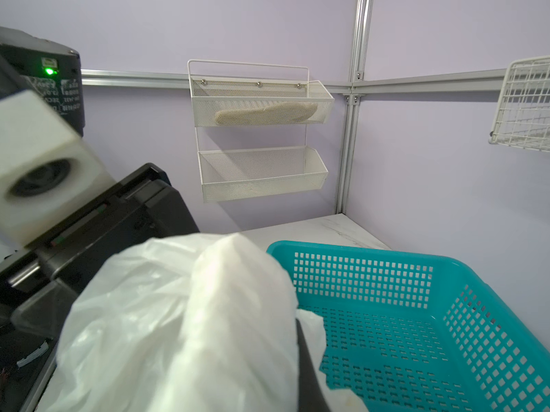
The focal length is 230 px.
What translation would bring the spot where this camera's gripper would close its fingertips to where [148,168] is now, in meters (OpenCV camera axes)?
(-0.086, -0.071, 0.061)

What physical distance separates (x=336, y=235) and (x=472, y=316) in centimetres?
37.2

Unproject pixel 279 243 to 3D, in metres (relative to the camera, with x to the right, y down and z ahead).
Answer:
(0.010, 0.068, 0.456)

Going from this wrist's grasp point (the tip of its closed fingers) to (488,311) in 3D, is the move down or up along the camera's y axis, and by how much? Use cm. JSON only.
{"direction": "down", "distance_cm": 9.3}

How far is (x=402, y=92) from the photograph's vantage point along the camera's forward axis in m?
0.539

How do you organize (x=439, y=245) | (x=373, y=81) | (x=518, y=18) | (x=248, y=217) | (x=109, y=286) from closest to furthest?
(x=109, y=286) → (x=518, y=18) → (x=439, y=245) → (x=373, y=81) → (x=248, y=217)

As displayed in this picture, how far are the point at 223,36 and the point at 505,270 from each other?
750 mm

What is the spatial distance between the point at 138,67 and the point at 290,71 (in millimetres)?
376

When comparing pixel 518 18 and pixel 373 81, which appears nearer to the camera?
pixel 518 18

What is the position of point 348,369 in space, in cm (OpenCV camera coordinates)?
(10.8, 22.6, 34.5)

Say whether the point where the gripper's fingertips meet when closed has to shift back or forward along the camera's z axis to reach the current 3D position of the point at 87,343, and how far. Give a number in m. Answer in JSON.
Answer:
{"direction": "back", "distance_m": 0.025}

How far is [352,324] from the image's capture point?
414mm

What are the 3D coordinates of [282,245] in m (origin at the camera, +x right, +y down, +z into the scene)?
(0.016, 0.071, 0.452)

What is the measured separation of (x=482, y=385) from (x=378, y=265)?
0.191 meters

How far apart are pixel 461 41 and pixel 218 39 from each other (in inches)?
20.45

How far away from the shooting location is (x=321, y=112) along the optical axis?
0.565 metres

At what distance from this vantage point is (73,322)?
0.243 ft

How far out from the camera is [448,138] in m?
0.471

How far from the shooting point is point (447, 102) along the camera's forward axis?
1.519 feet

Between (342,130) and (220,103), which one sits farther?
(342,130)

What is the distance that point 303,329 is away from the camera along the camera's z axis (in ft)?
0.288

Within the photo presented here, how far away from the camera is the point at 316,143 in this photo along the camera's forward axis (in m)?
0.744

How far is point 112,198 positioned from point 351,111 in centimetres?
73.2

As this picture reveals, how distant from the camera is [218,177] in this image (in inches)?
25.32

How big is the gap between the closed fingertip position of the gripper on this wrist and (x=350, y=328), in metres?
0.372

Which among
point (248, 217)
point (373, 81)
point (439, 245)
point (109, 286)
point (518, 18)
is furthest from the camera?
point (248, 217)

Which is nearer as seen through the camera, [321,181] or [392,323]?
[392,323]
